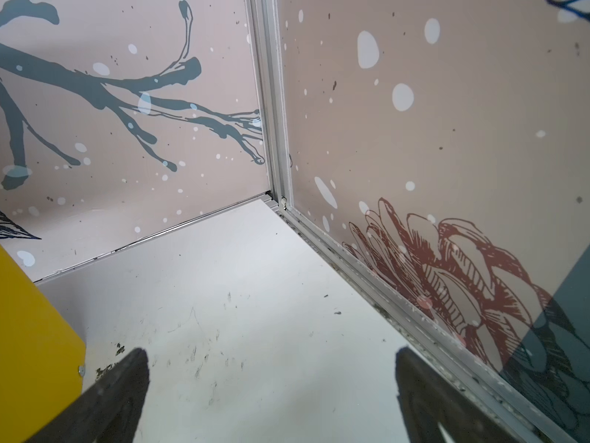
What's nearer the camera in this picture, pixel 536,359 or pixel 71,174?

The closer one is pixel 536,359.

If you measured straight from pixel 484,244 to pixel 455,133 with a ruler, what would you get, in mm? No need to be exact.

Around 94 millimetres, point to point.

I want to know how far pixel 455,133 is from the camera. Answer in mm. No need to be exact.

That's 220 millimetres.

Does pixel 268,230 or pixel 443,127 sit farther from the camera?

Pixel 268,230 is farther.

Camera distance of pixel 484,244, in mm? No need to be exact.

Approximately 235 millimetres.

